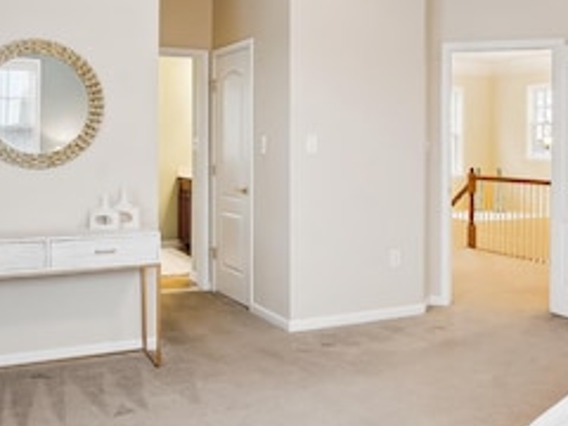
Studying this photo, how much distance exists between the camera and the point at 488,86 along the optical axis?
1240 cm

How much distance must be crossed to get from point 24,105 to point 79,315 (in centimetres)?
124

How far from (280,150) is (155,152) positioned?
37.6 inches

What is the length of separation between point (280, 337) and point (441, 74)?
2328 millimetres

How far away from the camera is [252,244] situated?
5486 mm

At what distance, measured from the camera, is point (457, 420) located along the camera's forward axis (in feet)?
11.0

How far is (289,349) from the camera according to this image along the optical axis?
4.51 m

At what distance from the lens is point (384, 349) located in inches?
177

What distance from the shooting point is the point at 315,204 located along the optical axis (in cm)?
492

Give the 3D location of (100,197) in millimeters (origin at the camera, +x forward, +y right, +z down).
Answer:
(4287, -1052, -101)

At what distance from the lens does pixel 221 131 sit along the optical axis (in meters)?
6.00

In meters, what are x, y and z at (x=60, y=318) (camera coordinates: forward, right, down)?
(4.29, -1.26, 0.59)

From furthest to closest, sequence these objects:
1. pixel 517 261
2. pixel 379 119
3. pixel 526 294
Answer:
pixel 517 261
pixel 526 294
pixel 379 119

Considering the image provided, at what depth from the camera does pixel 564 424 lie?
7.27 ft

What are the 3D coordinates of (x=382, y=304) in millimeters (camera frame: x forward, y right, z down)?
(5210, 706, 634)

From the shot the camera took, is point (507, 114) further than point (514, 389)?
Yes

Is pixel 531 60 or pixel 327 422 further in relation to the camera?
pixel 531 60

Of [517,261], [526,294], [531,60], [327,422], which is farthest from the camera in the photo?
[531,60]

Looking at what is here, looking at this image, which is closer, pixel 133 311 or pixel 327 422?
pixel 327 422

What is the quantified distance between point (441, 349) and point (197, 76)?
10.2 feet

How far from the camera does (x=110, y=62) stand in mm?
4244

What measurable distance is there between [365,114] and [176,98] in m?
4.13

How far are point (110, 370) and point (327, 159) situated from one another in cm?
193
